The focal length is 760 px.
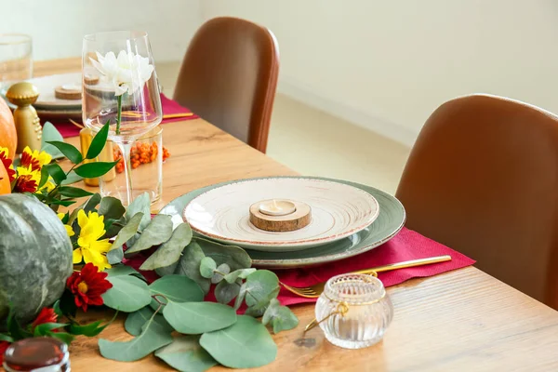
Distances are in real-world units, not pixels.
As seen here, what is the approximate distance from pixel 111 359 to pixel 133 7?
16.5 feet

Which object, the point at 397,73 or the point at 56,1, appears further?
the point at 56,1

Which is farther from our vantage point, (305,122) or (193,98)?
(305,122)

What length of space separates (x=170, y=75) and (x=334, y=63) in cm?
143

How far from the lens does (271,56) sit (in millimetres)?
1738

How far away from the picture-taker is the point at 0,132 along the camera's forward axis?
44.6 inches

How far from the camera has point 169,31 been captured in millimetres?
5617

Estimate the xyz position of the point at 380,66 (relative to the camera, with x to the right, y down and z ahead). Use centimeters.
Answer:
(52, -61, 388)

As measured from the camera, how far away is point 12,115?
124cm

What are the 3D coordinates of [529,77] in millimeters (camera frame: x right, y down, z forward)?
(1003, -434, 3047)

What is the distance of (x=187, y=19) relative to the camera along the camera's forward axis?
5680 millimetres

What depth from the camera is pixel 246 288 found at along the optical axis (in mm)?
764

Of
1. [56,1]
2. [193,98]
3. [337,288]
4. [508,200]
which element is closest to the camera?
[337,288]

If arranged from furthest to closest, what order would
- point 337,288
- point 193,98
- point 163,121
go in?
1. point 193,98
2. point 163,121
3. point 337,288

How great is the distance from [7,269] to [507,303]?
1.66 ft

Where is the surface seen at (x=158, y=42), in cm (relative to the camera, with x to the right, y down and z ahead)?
(-88, -105, 559)

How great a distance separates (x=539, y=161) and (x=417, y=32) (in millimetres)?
2623

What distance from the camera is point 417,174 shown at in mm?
1255

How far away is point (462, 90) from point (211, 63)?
178cm

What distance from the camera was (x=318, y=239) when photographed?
855 mm

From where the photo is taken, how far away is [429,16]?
349 cm

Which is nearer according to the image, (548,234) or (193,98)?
(548,234)

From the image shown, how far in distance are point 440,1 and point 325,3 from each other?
3.13 feet
